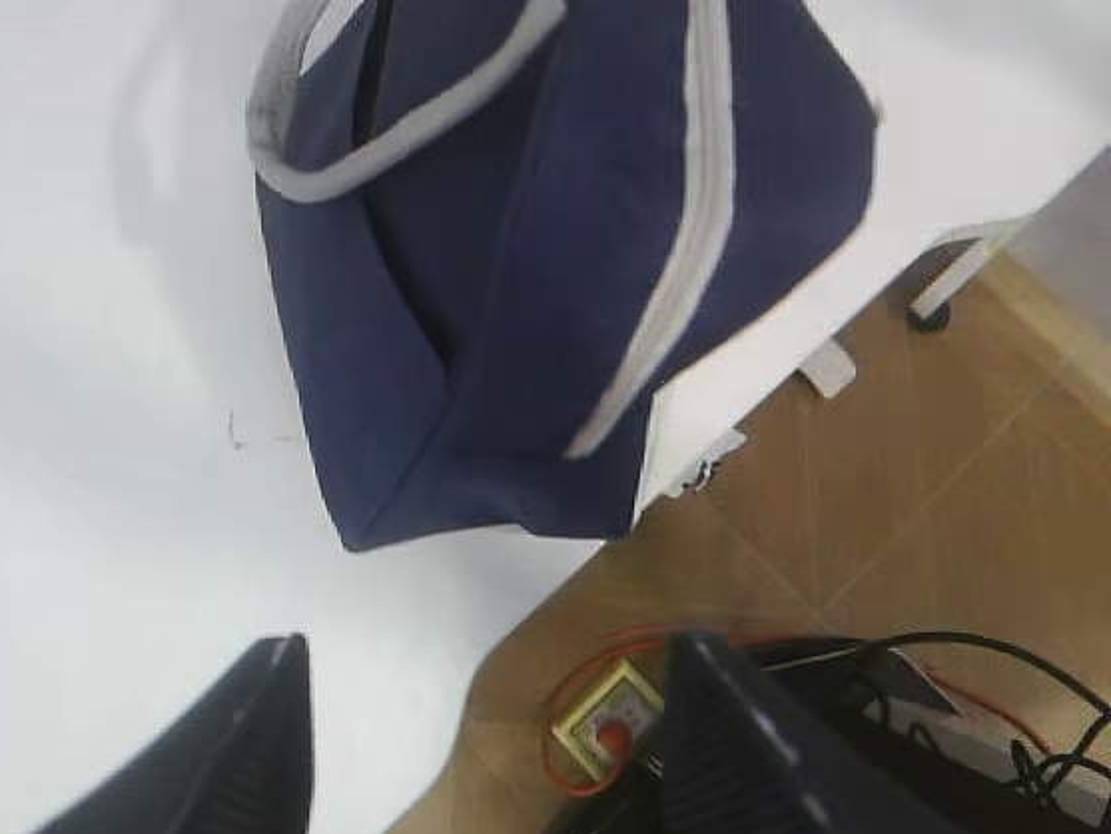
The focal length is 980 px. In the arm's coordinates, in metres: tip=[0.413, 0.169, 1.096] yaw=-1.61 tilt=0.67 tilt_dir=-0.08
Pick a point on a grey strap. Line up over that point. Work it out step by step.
Grey strap: pixel (270, 104)
Going straight down, the gripper lands at: (458, 739)
Error right in the picture ≈ -0.080 m
Error up in the picture ≈ 0.241 m
Picture right, in the arm's axes = (cos(yaw), sin(yaw)) = (cos(-1.61), sin(-1.61)) = (-0.039, -0.999)
Picture up, in the arm's axes = (-sin(yaw), cos(yaw)) = (0.999, -0.039)
Move = error right * picture right + error up * picture up = -0.080 * (-0.039, -0.999) + 0.241 * (0.999, -0.039) = (0.244, 0.071) m
New position = tip + move = (0.413, 0.169) + (0.244, 0.071) = (0.657, 0.240) m
Distance to move = sqrt(0.244^2 + 0.071^2) = 0.254 m
Lined up before the move (within 0.02 m)? 0.254 >= 0.02, so no
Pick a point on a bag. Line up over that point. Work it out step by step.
Bag: pixel (555, 260)
Going straight down, the gripper lands at: (458, 739)
Error right in the picture ≈ 0.025 m
Error up in the picture ≈ 0.133 m
Picture right, in the arm's axes = (cos(yaw), sin(yaw)) = (cos(-1.61), sin(-1.61)) = (-0.039, -0.999)
Picture up, in the arm's axes = (-sin(yaw), cos(yaw)) = (0.999, -0.039)
Move = error right * picture right + error up * picture up = 0.025 * (-0.039, -0.999) + 0.133 * (0.999, -0.039) = (0.132, -0.030) m
New position = tip + move = (0.413, 0.169) + (0.132, -0.030) = (0.545, 0.139) m
Distance to move = sqrt(0.132^2 + (-0.030)^2) = 0.135 m
Lined up before the move (within 0.02 m)? 0.135 >= 0.02, so no
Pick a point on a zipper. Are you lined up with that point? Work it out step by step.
Zipper: pixel (697, 250)
Going straight down, the gripper lands at: (458, 739)
Error right in the picture ≈ 0.067 m
Error up in the picture ≈ 0.137 m
Picture right, in the arm's axes = (cos(yaw), sin(yaw)) = (cos(-1.61), sin(-1.61)) = (-0.039, -0.999)
Picture up, in the arm's axes = (-sin(yaw), cos(yaw)) = (0.999, -0.039)
Move = error right * picture right + error up * picture up = 0.067 * (-0.039, -0.999) + 0.137 * (0.999, -0.039) = (0.134, -0.072) m
New position = tip + move = (0.413, 0.169) + (0.134, -0.072) = (0.547, 0.097) m
Distance to move = sqrt(0.134^2 + (-0.072)^2) = 0.152 m
Lined up (within 0.02 m)? 0.152 >= 0.02, so no
